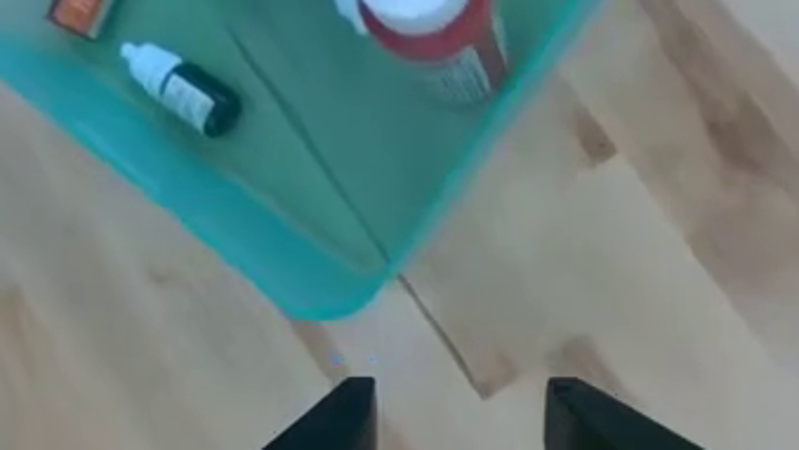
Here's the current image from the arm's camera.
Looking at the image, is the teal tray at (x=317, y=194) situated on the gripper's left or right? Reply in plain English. In the photo, the teal tray is found to the left of the gripper.
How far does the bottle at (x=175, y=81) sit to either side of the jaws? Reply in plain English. Compared with the fingertips, the bottle at (x=175, y=81) sits off to the side by 9.2 centimetres to the left.
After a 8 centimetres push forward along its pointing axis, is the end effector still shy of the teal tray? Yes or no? yes
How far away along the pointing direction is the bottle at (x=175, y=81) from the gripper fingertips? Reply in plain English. For the fingertips to be even with the bottle at (x=175, y=81), the arm must advance 18.5 centimetres.
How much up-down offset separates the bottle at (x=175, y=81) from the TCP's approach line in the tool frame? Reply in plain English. Looking through the wrist camera, the vertical separation between the gripper's forward line and the bottle at (x=175, y=81) is 2.9 centimetres up.
